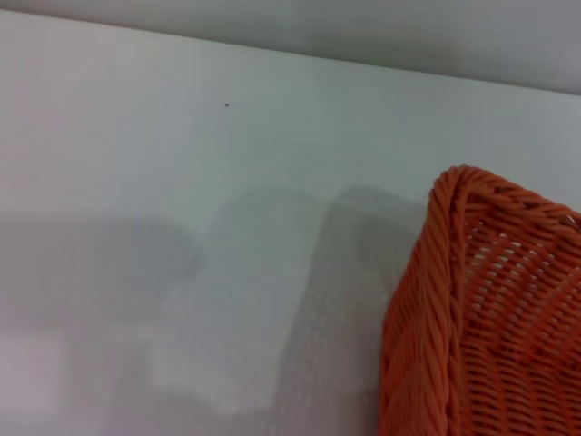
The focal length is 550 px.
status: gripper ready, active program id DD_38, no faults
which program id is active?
DD_38
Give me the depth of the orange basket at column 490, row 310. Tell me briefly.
Depth: 12.2 inches.
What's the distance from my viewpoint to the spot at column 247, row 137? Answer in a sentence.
The depth is 13.9 inches.
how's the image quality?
it's a bit soft and grainy, with dim, uneven light and blurry shadows.
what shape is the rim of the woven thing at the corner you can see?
rounded, with a braided edge
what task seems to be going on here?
not clear, maybe reaching toward a basket
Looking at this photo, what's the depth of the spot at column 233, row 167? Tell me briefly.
Around 13.4 inches.
